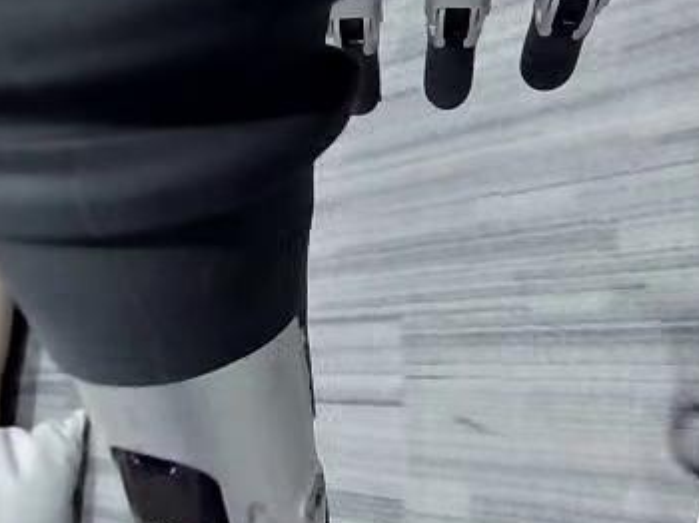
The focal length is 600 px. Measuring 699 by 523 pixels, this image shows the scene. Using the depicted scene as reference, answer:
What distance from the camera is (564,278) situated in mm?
616

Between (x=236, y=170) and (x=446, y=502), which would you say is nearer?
(x=236, y=170)

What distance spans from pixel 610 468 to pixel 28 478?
35.60 inches

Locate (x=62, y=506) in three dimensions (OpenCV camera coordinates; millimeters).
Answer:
(-465, 395, 1014)

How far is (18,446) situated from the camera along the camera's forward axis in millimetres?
1068

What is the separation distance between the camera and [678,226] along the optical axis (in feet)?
1.849

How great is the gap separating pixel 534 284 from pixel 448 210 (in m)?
0.135

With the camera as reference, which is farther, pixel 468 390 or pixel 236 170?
pixel 468 390

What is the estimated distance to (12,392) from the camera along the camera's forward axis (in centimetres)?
123.2

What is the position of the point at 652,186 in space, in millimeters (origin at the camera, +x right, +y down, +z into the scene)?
(296, -74, 581)

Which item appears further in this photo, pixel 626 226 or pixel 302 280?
pixel 626 226

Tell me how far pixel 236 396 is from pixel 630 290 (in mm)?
583

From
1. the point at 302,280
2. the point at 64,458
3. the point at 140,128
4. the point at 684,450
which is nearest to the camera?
the point at 140,128

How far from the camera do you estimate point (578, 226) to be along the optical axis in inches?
24.21

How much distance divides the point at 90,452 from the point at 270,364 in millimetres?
1083

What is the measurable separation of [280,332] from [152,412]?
0.053 feet

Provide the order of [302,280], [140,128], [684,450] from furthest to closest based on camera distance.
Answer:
[684,450]
[302,280]
[140,128]

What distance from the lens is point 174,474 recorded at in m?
0.072

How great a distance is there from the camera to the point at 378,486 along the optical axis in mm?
704

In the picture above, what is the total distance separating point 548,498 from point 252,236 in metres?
0.620

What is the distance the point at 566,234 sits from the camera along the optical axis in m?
0.621

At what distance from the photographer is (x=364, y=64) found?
15.0 centimetres

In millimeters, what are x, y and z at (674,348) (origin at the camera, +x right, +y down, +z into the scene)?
(297, 79, 553)
